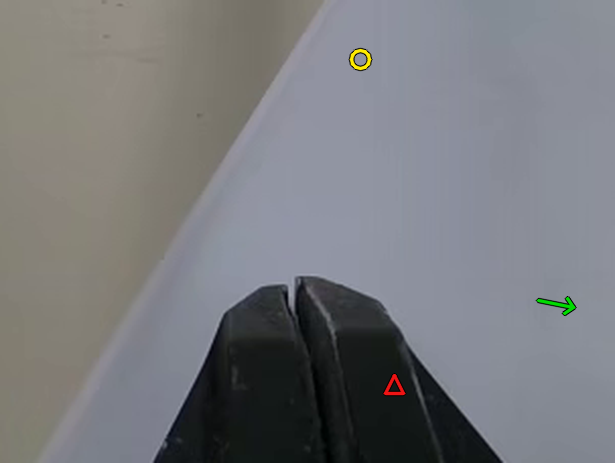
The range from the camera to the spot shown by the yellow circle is 17 cm.
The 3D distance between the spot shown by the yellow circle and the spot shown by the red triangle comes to 11 cm.
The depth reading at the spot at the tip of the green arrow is 13 cm.
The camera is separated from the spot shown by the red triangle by 7 cm.
